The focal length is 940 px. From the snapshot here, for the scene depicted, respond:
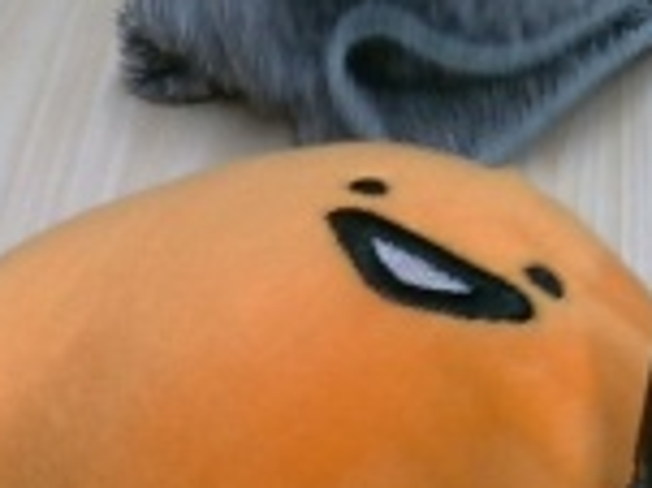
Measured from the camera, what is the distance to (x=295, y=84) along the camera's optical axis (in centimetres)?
25.7

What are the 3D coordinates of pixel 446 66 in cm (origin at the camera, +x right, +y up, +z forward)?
(3.0, 4.6, 25.5)

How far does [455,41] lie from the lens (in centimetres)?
25.7

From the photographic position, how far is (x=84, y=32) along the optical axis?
1.034ft

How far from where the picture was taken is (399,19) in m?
0.257

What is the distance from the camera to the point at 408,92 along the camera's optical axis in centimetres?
26.4

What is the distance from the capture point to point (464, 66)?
25.6cm

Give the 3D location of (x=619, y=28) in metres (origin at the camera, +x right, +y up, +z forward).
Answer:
(0.080, 0.060, 0.278)

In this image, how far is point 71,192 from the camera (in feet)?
0.881

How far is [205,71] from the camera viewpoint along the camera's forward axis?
268 millimetres
